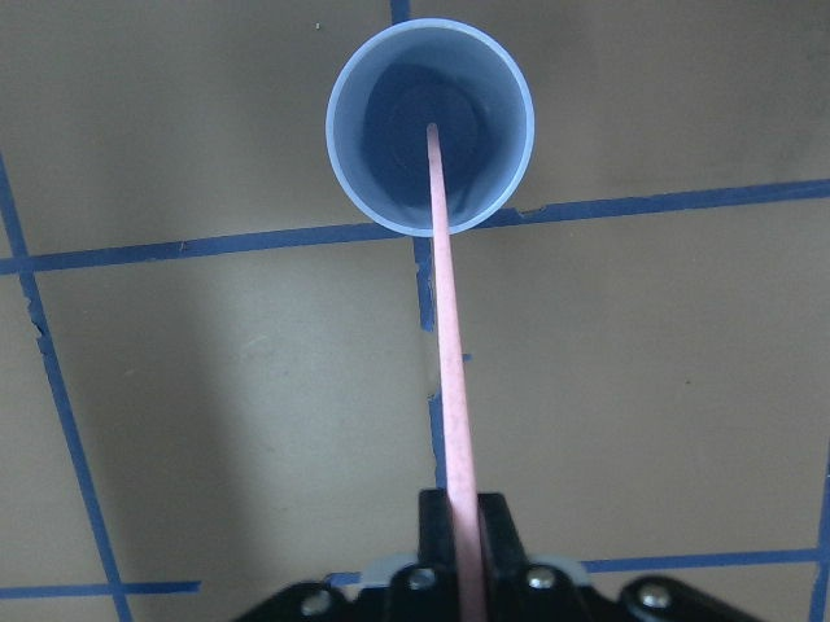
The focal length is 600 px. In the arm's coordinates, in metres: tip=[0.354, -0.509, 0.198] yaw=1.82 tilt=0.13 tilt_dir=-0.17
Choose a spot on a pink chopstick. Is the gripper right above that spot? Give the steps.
Pink chopstick: pixel (462, 491)
Where the gripper would land: (456, 328)
Error right in the picture: about 0.000 m
Error up in the picture: about 0.013 m, ignoring height (the point only appears below the landing spot because of the viewpoint)
Picture right, in the arm's axes = (cos(yaw), sin(yaw)) = (cos(1.82), sin(1.82)) = (-0.247, 0.969)
Picture up, in the arm's axes = (-sin(yaw), cos(yaw)) = (-0.969, -0.247)
Move = error right * picture right + error up * picture up = 0.000 * (-0.247, 0.969) + 0.013 * (-0.969, -0.247) = (-0.013, -0.003) m
Goal = tip + move = (0.354, -0.509) + (-0.013, -0.003) = (0.341, -0.512) m
Distance to move = sqrt((-0.013)^2 + (-0.003)^2) = 0.013 m
Lined up (within 0.02 m)? 0.013 < 0.02, so yes
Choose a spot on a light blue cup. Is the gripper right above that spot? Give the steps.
Light blue cup: pixel (422, 71)
Where the gripper would land: (456, 328)
Error right in the picture: about -0.015 m
Error up in the picture: about 0.140 m
Picture right, in the arm's axes = (cos(yaw), sin(yaw)) = (cos(1.82), sin(1.82)) = (-0.247, 0.969)
Picture up, in the arm's axes = (-sin(yaw), cos(yaw)) = (-0.969, -0.247)
Move = error right * picture right + error up * picture up = -0.015 * (-0.247, 0.969) + 0.140 * (-0.969, -0.247) = (-0.132, -0.049) m
Goal = tip + move = (0.354, -0.509) + (-0.132, -0.049) = (0.222, -0.558) m
Distance to move = sqrt((-0.132)^2 + (-0.049)^2) = 0.141 m
Lined up (within 0.02 m)? 0.141 >= 0.02, so no
